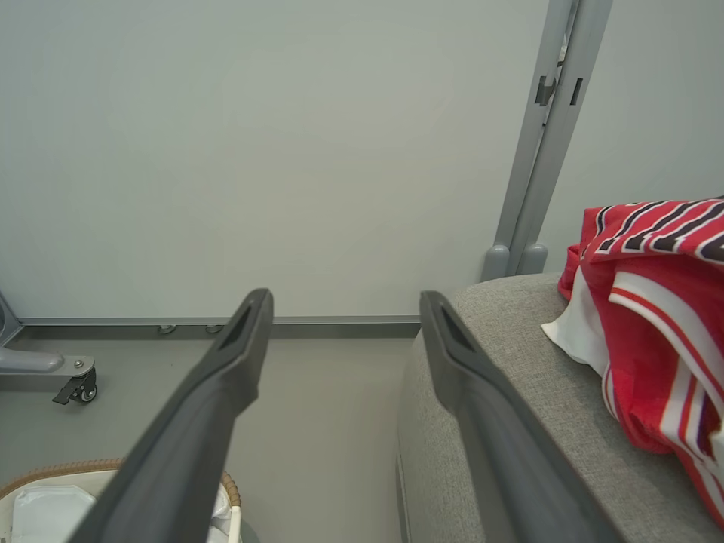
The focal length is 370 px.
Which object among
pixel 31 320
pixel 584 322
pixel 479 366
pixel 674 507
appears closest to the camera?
pixel 479 366

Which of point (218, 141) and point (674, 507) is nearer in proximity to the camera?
point (674, 507)

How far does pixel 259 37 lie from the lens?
18.08 inches

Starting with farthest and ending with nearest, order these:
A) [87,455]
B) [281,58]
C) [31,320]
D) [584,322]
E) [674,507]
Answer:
[31,320], [87,455], [281,58], [584,322], [674,507]

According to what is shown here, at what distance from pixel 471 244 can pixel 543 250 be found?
121 millimetres

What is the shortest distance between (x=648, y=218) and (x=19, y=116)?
737 mm

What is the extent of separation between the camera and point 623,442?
0.227 meters

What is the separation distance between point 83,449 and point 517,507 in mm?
731

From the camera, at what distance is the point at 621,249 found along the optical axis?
202 millimetres

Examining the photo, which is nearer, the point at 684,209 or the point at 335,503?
the point at 684,209

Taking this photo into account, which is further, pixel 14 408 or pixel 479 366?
pixel 14 408

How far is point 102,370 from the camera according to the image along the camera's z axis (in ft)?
2.252

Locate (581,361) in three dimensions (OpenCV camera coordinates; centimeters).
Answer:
(14.9, 6.1, 26.0)

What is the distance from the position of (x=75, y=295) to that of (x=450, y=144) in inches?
28.77

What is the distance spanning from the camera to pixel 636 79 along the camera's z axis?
0.513 metres

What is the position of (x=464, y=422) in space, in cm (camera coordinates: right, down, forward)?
(2.1, 3.1, 7.8)

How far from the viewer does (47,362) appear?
0.593 meters

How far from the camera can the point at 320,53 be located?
476 mm

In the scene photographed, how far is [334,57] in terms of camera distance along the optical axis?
18.91 inches

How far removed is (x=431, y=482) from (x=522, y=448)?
27.4cm

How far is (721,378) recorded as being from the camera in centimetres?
17.7

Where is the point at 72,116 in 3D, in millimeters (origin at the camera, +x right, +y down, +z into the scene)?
(-419, -225, 491)

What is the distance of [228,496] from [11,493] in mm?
248
